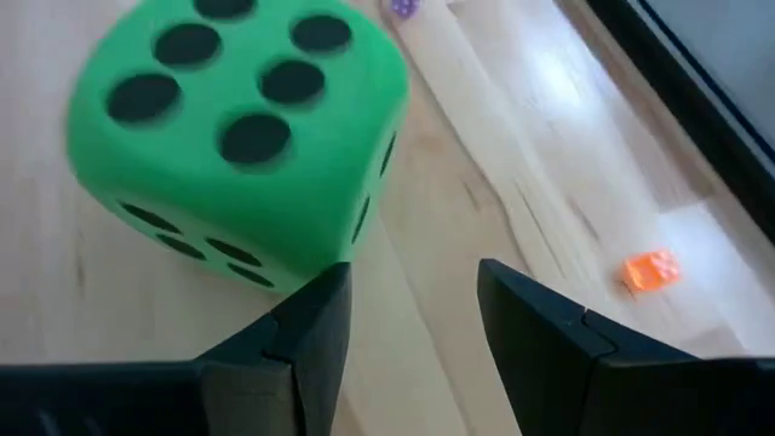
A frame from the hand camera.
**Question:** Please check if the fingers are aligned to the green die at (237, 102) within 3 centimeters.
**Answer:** no

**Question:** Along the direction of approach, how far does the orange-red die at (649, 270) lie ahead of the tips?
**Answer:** approximately 57 millimeters

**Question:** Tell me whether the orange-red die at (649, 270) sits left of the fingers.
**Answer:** no

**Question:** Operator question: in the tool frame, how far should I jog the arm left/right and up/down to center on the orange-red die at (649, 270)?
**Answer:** right by 106 millimeters / down by 26 millimeters

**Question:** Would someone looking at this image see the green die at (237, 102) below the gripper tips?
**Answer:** no

